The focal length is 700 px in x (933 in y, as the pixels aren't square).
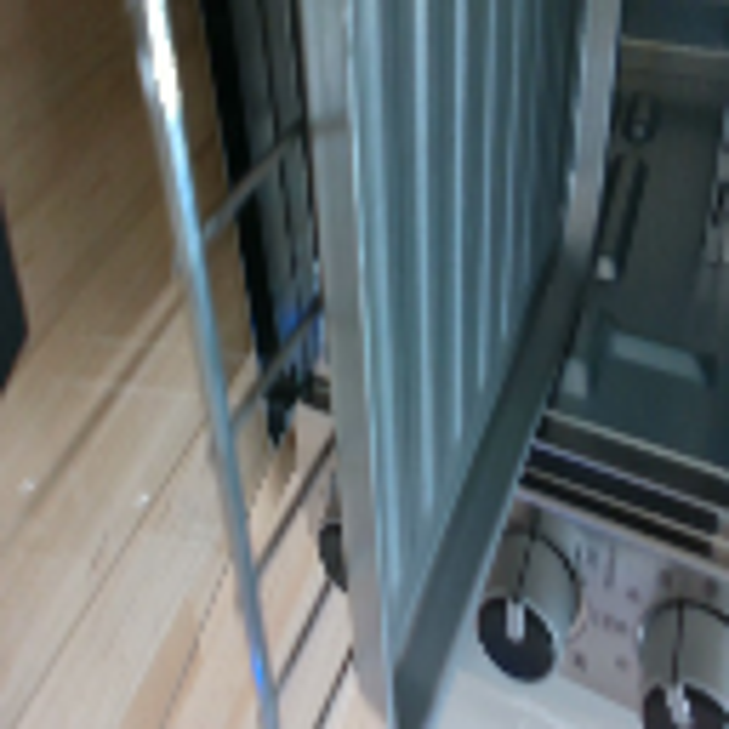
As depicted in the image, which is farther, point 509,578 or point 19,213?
point 509,578

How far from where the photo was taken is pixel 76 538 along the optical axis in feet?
0.64

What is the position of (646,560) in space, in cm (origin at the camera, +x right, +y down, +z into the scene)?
(9.1, 4.8, 23.0)

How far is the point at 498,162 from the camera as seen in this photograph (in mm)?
187

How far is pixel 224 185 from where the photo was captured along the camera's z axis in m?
0.22

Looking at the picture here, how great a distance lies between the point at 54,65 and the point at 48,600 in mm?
102

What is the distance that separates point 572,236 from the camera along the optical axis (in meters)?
0.27

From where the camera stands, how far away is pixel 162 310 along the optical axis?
0.21m

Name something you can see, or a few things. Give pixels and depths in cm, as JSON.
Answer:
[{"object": "wooden table", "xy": [88, 429], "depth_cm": 19.0}]

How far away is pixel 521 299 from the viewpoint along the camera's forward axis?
23.3 cm

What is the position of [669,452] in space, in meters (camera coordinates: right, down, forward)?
(0.098, 0.022, 0.228)

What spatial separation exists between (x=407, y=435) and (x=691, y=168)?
229 millimetres

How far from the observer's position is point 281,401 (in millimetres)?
274

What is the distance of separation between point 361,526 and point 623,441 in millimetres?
133

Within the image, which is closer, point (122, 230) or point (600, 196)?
point (122, 230)

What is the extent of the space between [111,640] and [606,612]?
16.4cm

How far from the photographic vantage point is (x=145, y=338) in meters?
0.20
